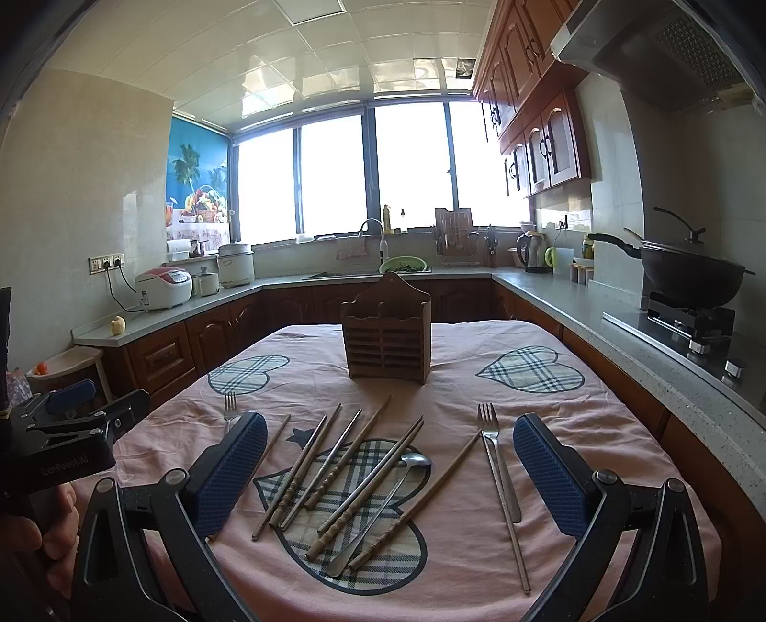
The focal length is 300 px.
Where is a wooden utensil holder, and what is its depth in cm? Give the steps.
Location: (387, 335)
Edges: (385, 272), (385, 378)
Span in the image = 378 − 272 = 106 px
Physical span ≈ 17.9 cm
Distance = focal length × physical span ÷ span in the image = 300 × 17.9 ÷ 106 = 50.7 cm
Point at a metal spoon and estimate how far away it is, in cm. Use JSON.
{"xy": [383, 507], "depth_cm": 23.0}
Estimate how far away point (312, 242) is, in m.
2.076
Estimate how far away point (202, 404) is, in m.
0.399
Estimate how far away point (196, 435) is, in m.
0.321
